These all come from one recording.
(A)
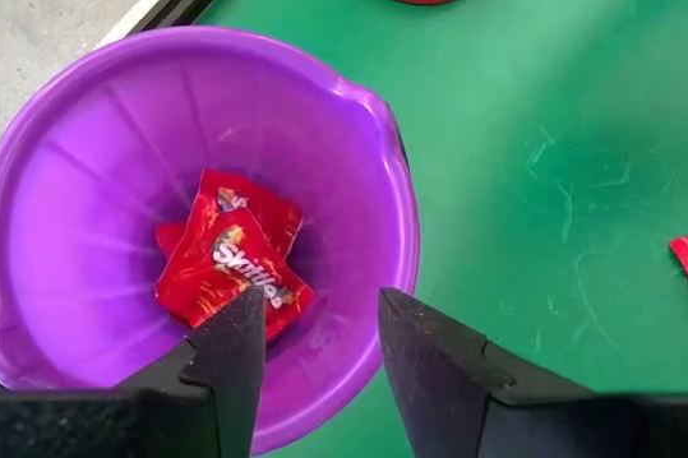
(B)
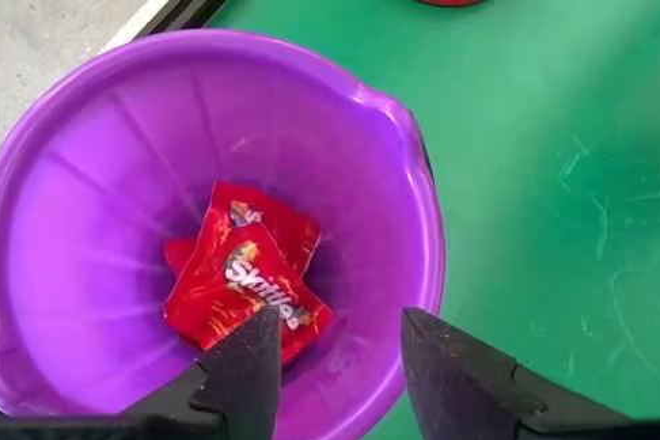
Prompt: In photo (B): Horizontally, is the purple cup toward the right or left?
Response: left

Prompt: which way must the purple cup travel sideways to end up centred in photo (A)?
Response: right

